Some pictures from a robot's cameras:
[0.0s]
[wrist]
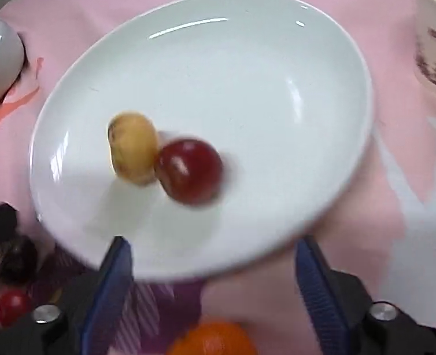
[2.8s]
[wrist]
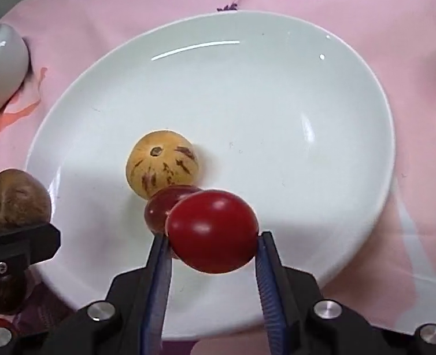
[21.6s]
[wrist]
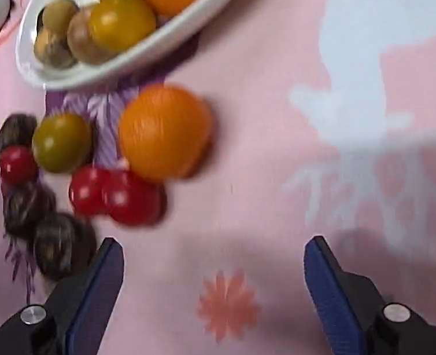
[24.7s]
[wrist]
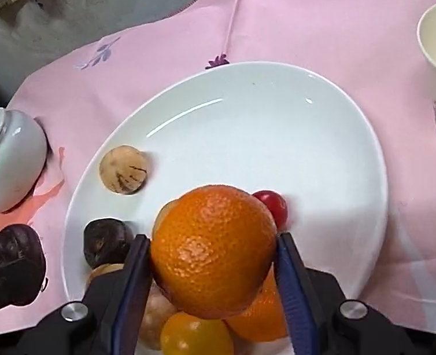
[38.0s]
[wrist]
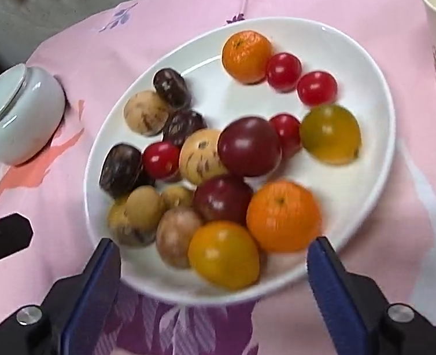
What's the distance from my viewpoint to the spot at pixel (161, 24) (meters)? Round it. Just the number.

0.42

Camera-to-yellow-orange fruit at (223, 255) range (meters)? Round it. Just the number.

0.19

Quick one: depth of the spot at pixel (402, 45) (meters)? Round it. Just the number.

0.25

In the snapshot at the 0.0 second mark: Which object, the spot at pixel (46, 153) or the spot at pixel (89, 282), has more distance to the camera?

spot at pixel (46, 153)

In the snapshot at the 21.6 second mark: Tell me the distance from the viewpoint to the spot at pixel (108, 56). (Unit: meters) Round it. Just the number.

0.22

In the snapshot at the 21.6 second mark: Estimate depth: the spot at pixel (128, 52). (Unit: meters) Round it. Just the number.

0.18

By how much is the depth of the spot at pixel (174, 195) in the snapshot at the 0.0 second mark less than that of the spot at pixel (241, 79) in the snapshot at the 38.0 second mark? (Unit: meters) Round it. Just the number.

0.10

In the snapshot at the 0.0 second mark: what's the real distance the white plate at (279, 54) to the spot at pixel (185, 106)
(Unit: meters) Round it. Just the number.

0.09

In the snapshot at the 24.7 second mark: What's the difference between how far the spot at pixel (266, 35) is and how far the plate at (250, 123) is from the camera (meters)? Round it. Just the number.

0.04

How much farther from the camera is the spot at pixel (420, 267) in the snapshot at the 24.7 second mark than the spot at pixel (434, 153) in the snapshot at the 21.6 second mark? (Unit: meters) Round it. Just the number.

0.05

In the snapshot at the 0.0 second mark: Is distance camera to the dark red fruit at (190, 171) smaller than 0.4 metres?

yes

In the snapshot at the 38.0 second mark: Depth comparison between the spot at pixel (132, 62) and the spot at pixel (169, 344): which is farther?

spot at pixel (132, 62)

